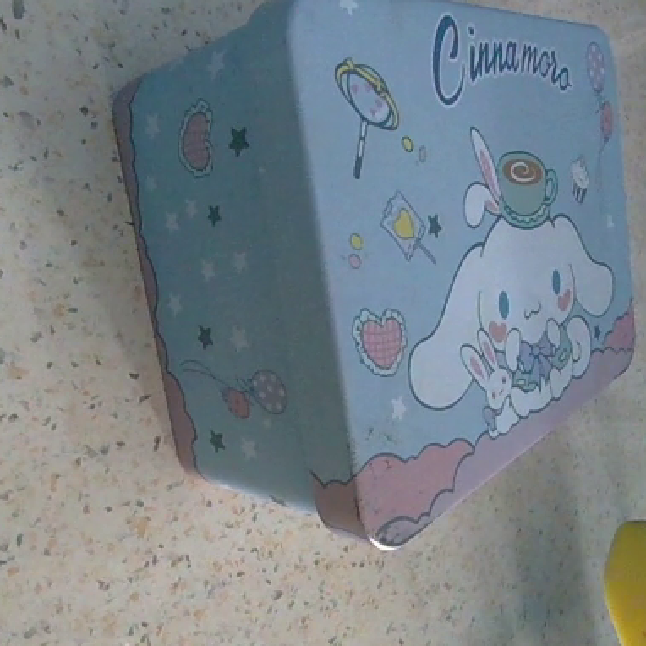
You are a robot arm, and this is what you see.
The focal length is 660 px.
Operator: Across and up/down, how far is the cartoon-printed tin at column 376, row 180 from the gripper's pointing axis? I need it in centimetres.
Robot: You'd move 2.1 centimetres right and 3.1 centimetres up.
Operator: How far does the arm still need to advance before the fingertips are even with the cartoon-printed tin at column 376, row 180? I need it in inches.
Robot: Something like 3.2 inches.
